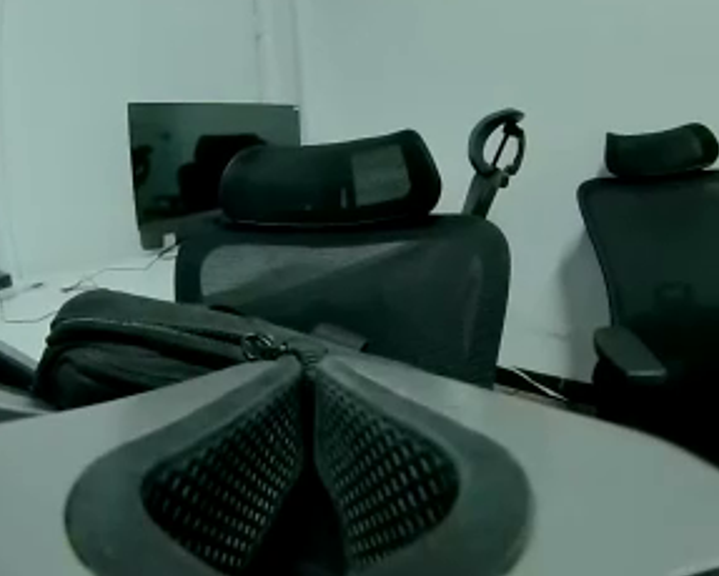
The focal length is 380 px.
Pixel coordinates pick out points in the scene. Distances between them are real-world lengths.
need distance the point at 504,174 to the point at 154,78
Approximately 121.6 centimeters.

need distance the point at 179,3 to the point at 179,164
Approximately 71.3 centimeters.

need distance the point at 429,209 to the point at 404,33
Approximately 120.3 centimeters.

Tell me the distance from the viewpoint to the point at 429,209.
Approximately 57.2 centimeters.

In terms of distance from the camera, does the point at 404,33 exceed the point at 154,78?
Yep.

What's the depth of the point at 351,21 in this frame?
Approximately 142.0 centimeters.

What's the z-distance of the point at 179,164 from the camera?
Approximately 103.3 centimeters.

